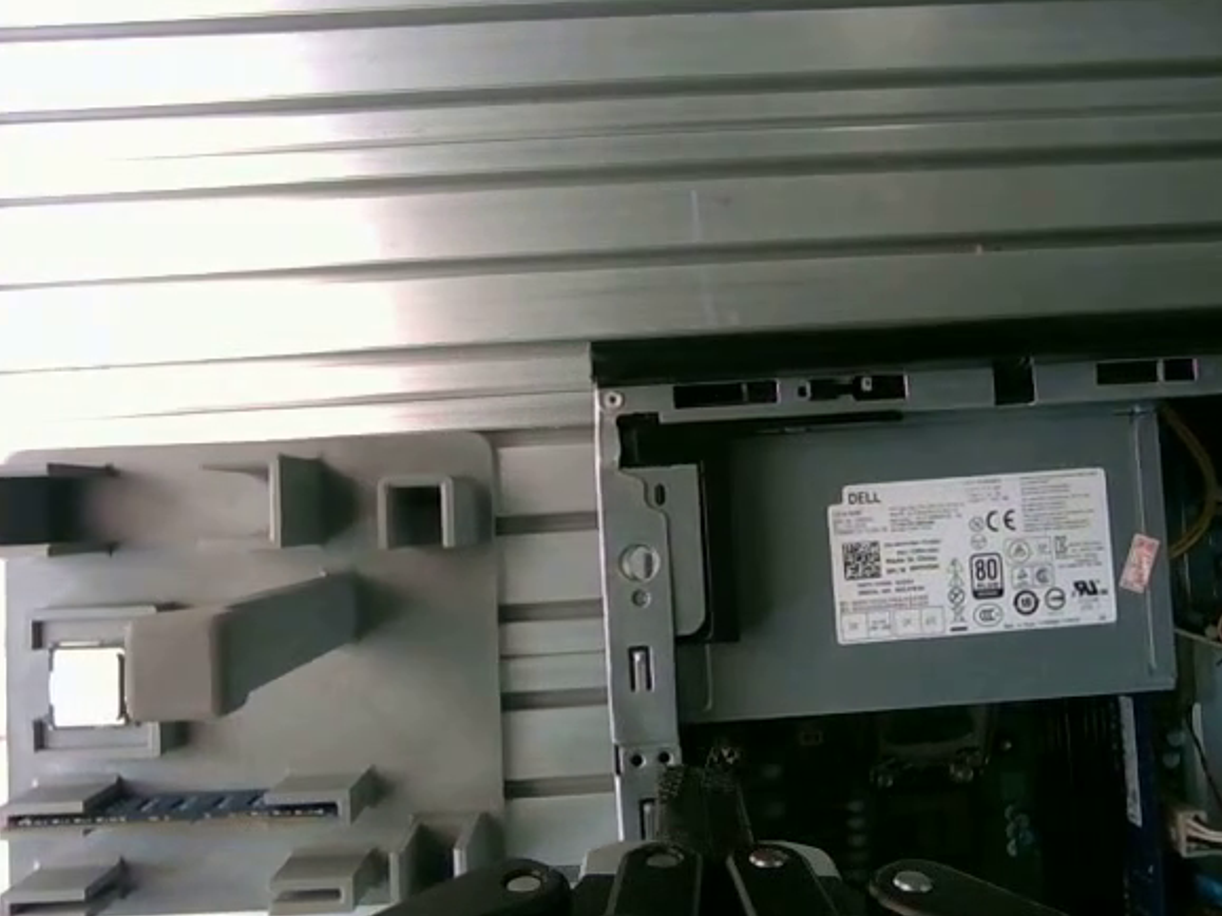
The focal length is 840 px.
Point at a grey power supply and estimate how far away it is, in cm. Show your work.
Location: (925, 566)
Edges: (732, 573), (1154, 544)
Span in pixels = √((1154 − 732)² + (573 − 544)²) = 423 px
Real span ≈ 11.7 cm
Distance = focal length × real span / span in pixels = 840 × 11.7 / 423 = 23.2 cm
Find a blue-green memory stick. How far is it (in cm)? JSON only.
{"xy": [163, 807], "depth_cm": 35.3}
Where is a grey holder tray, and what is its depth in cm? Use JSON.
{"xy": [429, 653], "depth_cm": 37.3}
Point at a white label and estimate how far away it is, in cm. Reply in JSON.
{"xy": [969, 562], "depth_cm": 22.7}
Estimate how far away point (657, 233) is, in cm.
38.8
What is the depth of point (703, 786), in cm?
15.1
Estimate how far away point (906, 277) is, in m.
0.389
